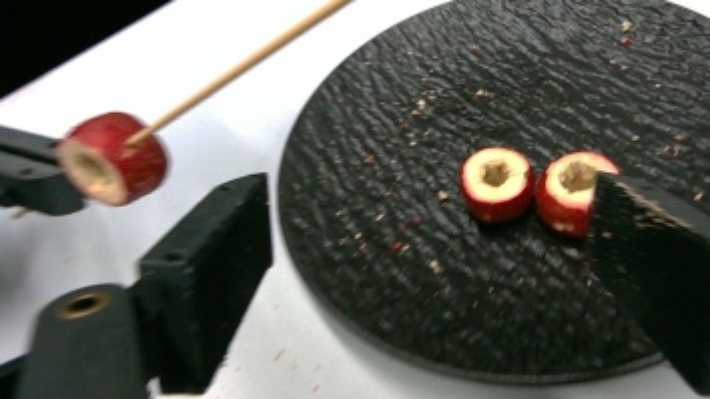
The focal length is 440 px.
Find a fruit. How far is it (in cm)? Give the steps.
Pixel: (115, 171)
Edge pixels: (78, 124), (147, 193)
Size in pixels = √((147 − 78)² + (193 − 124)²) = 98 px
Real size ≈ 2.9 cm
Depth = focal length × real size / size in pixels = 440 × 2.9 / 98 = 13.0 cm
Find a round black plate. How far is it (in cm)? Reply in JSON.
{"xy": [548, 71], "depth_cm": 21.4}
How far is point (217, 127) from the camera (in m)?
0.290
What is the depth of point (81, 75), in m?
0.406
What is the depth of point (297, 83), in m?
0.294
